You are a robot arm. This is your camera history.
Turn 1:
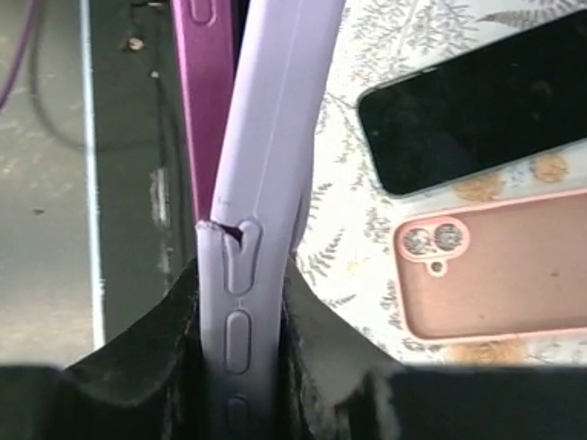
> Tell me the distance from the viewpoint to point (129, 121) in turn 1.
0.438 metres or so.
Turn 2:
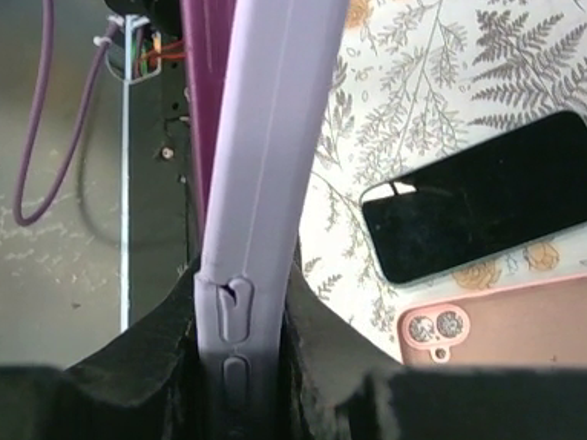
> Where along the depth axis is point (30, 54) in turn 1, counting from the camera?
About 0.476 metres.
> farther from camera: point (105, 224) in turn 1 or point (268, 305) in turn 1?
Point (105, 224) in turn 1 is deeper.
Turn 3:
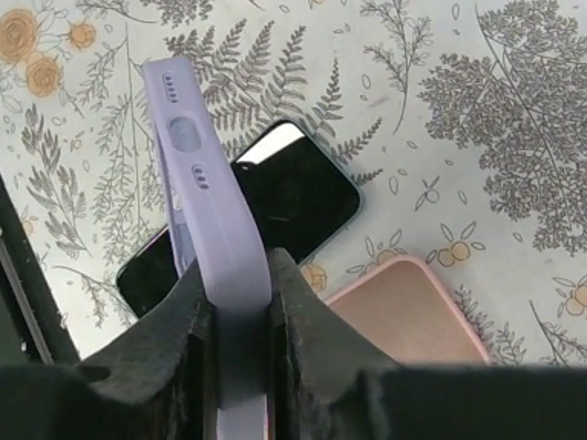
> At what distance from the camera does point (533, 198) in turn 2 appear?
The depth is 0.371 metres.
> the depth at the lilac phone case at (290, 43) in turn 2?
0.072 metres, roughly.
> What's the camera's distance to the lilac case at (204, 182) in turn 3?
Estimated at 0.114 metres.
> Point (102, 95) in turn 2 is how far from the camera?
Approximately 0.555 metres.
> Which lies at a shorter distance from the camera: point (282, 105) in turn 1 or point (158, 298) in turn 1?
Point (282, 105) in turn 1, I think.
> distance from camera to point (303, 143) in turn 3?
It's about 0.334 metres away.
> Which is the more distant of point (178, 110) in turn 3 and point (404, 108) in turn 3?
Point (404, 108) in turn 3 is farther.
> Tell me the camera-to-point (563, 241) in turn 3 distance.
0.305 metres, roughly.
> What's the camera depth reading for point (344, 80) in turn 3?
Approximately 0.337 metres.
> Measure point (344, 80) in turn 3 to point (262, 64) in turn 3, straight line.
roughly 0.050 metres
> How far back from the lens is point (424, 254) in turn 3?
Approximately 0.322 metres.
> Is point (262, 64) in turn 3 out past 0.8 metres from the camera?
No
